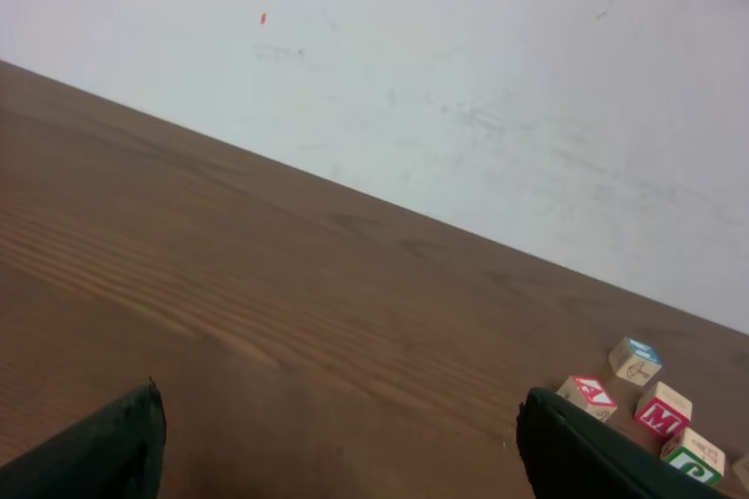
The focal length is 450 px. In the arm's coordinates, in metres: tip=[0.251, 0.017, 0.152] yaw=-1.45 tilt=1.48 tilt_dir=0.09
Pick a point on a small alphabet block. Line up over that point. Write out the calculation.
Small alphabet block: at (584, 392)
Where the gripper would land: below the picture
Gap right in the picture ≈ 0.245 m
Gap up in the picture ≈ 0.181 m
Picture right, in the arm's axes = (cos(yaw), sin(yaw)) = (cos(-1.45), sin(-1.45)) = (0.121, -0.993)
Picture up, in the arm's axes = (-sin(yaw), cos(yaw)) = (0.993, 0.121)
Move = gap right * picture right + gap up * picture up = 0.245 * (0.121, -0.993) + 0.181 * (0.993, 0.121) = (0.209, -0.221) m
Target = tip + move = (0.251, 0.017) + (0.209, -0.221) = (0.460, -0.204) m
Length of the move = sqrt(0.209^2 + (-0.221)^2) = 0.304 m
Lined up already (within 0.02 m)? 0.304 >= 0.02, so no
